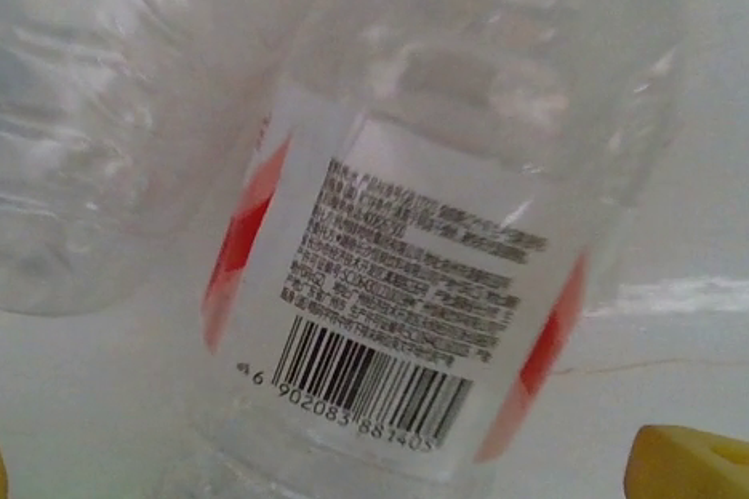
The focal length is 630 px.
Question: Quick one: fingertip distance to the blue-capped bottle seen at (29, 115)? No need to be exact. Tell me briefly.
Answer: About 0.11 meters straight-line.

Question: In a straight line, how far is the red-and-white-labelled bottle seen at (413, 275) from the fingertips? No need to be exact. Tell me briefly.
Answer: Distance is 0.03 meters.

